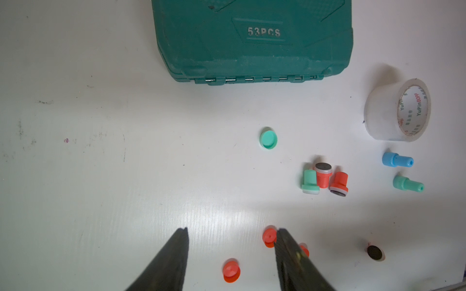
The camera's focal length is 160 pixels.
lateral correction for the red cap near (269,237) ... right
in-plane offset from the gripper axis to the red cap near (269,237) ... right 0.06 m and down 0.15 m
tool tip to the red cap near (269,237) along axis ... 0.11 m
